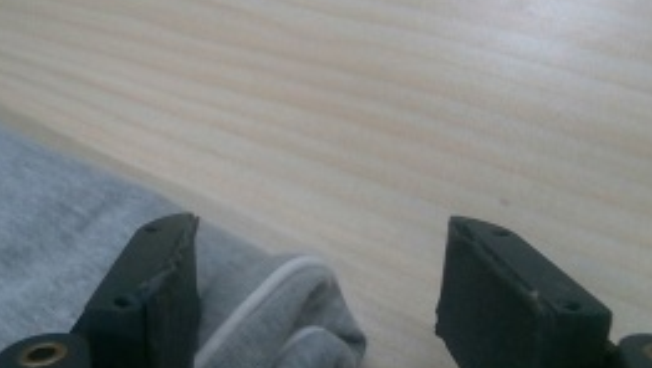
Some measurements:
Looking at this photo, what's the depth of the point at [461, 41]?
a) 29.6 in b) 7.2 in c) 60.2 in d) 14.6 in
b

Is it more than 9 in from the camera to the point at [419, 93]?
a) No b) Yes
a

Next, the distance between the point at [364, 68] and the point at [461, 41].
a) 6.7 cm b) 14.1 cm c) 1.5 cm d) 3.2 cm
d

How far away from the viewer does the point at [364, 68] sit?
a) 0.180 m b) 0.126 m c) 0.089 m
a

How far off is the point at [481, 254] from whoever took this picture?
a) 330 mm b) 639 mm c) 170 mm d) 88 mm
d

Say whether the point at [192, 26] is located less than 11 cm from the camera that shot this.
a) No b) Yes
a

